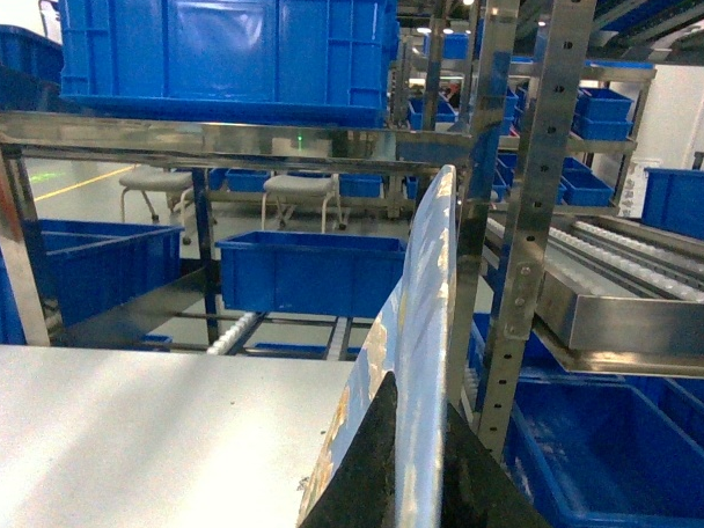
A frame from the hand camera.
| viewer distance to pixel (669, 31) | 1118 millimetres |
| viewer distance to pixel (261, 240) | 1415 millimetres |
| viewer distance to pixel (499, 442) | 783 millimetres |
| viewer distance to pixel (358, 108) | 573 millimetres |
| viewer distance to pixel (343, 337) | 993 millimetres |
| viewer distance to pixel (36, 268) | 703 millimetres |
